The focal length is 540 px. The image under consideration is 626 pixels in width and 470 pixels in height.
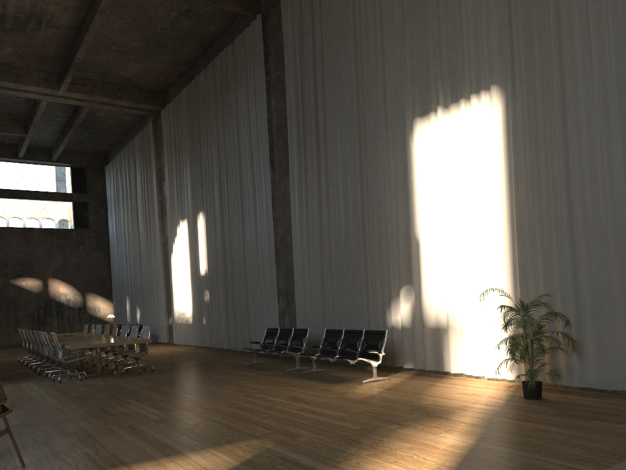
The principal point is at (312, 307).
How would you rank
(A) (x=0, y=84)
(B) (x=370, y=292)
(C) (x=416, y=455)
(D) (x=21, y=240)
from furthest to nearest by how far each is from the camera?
(D) (x=21, y=240), (A) (x=0, y=84), (B) (x=370, y=292), (C) (x=416, y=455)

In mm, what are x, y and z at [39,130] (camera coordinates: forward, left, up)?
(23161, 11794, 7652)

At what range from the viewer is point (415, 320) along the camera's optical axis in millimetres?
9514

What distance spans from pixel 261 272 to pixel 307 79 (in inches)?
189

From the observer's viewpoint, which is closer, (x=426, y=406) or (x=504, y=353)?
(x=426, y=406)

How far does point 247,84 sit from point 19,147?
1542 cm

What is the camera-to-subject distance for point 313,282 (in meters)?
12.1

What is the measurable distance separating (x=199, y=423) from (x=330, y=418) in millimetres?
1560

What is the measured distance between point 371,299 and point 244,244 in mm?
5555

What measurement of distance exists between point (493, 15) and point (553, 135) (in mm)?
2187

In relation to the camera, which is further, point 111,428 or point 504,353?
point 504,353

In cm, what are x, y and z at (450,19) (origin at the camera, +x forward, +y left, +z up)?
(857, -220, 459)

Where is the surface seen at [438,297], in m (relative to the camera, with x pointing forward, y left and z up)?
(9.04, -2.11, 0.18)

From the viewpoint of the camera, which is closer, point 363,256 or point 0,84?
point 363,256

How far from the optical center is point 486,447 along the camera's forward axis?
481 centimetres

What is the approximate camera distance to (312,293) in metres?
12.2

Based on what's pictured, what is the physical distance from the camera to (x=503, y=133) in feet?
25.9

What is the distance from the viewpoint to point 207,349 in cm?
1760

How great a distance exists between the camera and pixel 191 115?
17516 millimetres

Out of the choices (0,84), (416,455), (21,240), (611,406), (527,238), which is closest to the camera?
(416,455)

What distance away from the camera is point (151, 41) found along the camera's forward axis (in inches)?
632

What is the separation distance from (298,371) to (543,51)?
22.4ft

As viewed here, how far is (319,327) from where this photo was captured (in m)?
12.1
